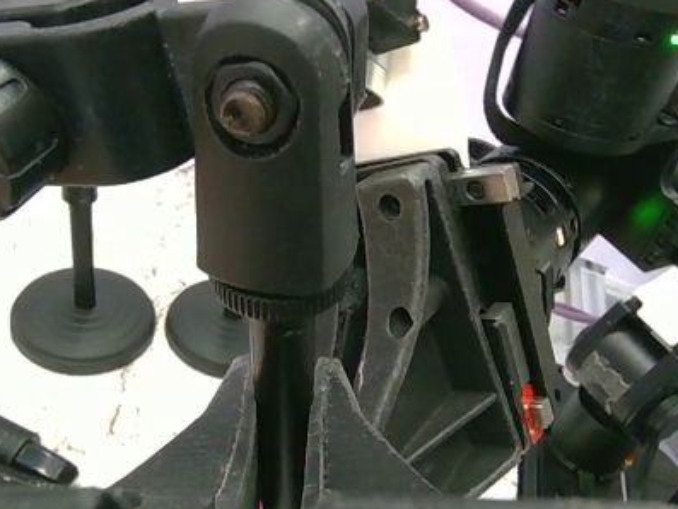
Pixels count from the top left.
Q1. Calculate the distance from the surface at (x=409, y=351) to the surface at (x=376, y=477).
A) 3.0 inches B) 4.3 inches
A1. B

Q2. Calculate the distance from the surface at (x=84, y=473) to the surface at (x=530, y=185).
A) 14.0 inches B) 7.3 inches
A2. A

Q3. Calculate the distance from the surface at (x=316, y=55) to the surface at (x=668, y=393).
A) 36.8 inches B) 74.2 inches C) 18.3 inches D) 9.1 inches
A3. C

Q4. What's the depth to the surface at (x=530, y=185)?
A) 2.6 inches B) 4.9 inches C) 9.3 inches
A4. C

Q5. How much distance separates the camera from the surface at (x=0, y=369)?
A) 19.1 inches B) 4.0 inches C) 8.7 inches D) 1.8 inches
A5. A

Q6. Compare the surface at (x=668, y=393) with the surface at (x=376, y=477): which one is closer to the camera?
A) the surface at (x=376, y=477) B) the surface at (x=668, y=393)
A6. A

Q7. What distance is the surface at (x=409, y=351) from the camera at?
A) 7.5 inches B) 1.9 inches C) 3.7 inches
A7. A

